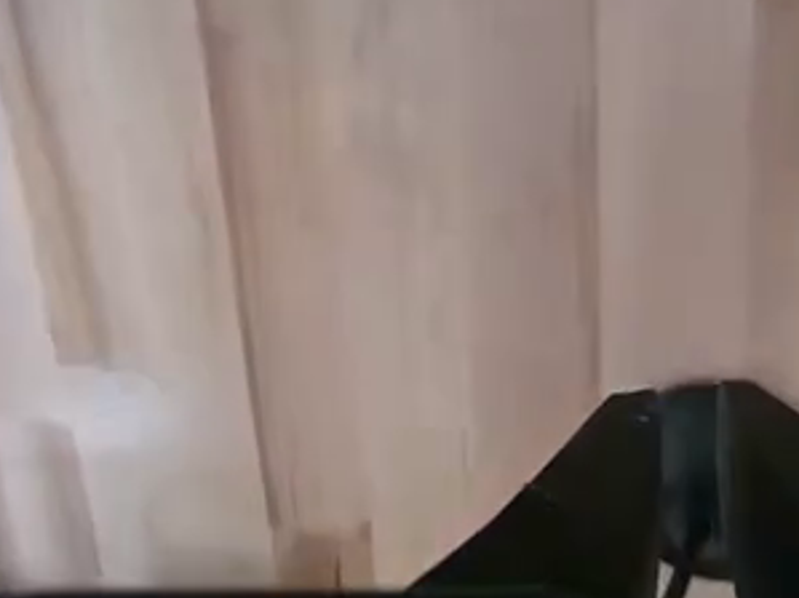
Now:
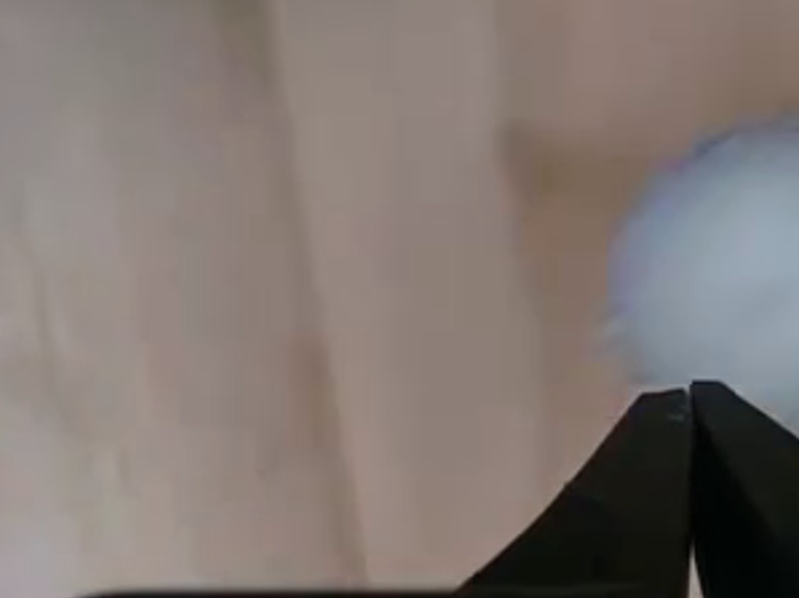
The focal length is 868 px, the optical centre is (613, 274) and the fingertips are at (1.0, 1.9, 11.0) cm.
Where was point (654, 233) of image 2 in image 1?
out of view
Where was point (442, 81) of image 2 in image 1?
out of view
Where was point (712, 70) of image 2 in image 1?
out of view
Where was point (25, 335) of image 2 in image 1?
[377, 108]
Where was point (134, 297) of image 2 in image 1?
[461, 82]
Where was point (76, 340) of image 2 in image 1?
[414, 114]
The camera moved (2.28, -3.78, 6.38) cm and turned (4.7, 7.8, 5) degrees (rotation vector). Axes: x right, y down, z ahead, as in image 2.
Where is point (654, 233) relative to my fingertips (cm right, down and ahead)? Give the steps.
Match in image 1: out of view, so can't triangulate
Depth by eye ≈ 16.6 cm
Right of the camera = (x - centre x) * depth / focal length = (654 - 613) * 16.6 / 868 = 0.8 cm
Down from the camera = (y - centre y) * depth / focal length = (233 - 274) * 16.6 / 868 = -0.8 cm
From the fingertips = (right, down, depth) - fingertips = (0.8, -0.8, 16.6) - (1.0, 1.9, 11.0) = (-0.2, -2.7, 5.6) cm
Between the fingers? no
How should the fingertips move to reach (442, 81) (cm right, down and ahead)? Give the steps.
Match in image 1: out of view, so can't triangulate
Depth by eye ≈ 18.2 cm
Right of the camera = (x - centre x) * depth / focal length = (442 - 613) * 18.2 / 868 = -3.6 cm
Down from the camera = (y - centre y) * depth / focal length = (81 - 274) * 18.2 / 868 = -4.0 cm
From the fingertips = (right, down, depth) - fingertips = (-3.6, -4.0, 18.2) - (1.0, 1.9, 11.0) = (-4.6, -5.9, 7.2) cm
Between the fingers? no
